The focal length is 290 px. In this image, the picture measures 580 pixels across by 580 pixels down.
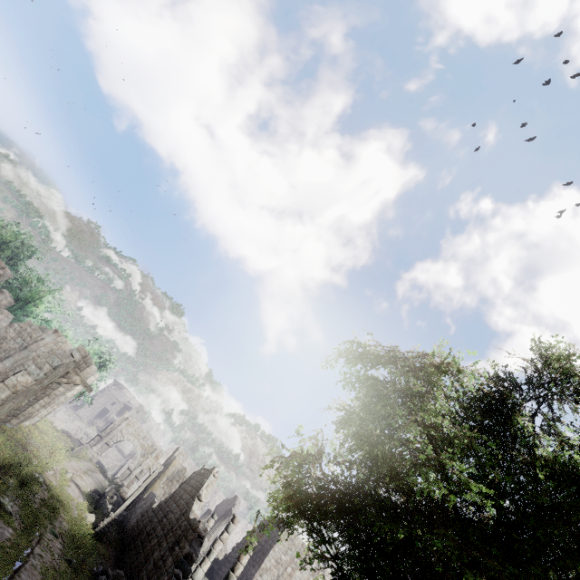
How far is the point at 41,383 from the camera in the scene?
11.3m

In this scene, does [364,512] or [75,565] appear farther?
[75,565]

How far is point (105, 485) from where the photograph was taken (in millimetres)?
30266

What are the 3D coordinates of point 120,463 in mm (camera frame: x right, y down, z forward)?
(-27265, 27996, 46781)

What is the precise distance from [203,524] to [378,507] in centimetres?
1412

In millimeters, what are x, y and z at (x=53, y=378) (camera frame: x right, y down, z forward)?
(-9387, 3513, 11531)

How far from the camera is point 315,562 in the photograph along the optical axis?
25453 mm

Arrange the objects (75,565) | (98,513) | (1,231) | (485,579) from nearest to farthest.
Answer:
(485,579) < (75,565) < (98,513) < (1,231)

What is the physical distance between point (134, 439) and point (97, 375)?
16363 mm

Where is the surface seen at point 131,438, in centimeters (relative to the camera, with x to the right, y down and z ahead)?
(-2069, 1938, 3794)

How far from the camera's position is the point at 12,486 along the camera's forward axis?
13.5 metres

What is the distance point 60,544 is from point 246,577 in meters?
16.8

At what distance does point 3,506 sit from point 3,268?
18530 mm

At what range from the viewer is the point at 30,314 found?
30.3 meters

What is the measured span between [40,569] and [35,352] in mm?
20501

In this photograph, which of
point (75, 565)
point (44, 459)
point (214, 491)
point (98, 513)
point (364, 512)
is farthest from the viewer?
point (214, 491)

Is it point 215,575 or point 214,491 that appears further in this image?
point 214,491

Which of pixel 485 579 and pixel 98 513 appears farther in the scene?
pixel 98 513

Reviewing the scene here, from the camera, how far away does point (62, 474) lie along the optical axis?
21.0m

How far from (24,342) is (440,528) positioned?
108 feet

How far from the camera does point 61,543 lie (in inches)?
517

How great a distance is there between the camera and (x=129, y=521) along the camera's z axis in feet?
76.9

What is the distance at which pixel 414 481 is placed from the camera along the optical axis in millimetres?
4965
